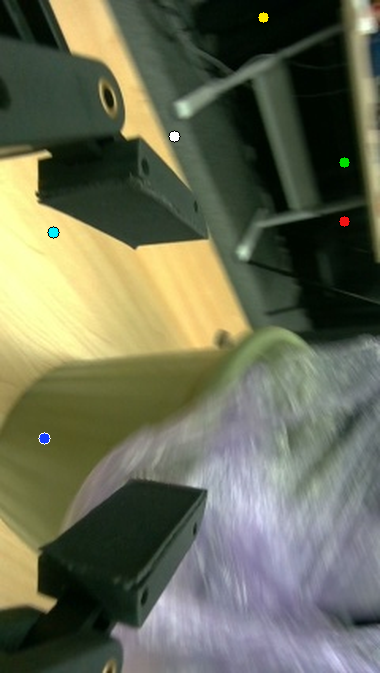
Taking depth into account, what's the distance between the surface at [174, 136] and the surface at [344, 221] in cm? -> Around 118 centimetres
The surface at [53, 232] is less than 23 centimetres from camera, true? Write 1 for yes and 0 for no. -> 0
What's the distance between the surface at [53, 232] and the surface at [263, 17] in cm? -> Around 189 centimetres
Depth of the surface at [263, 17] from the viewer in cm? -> Around 154 centimetres
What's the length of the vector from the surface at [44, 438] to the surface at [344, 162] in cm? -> Around 214 centimetres
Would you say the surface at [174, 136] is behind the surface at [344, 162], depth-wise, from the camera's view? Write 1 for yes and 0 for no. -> 0
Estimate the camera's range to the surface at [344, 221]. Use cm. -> Around 210 centimetres
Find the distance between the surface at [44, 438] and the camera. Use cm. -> Around 22 centimetres
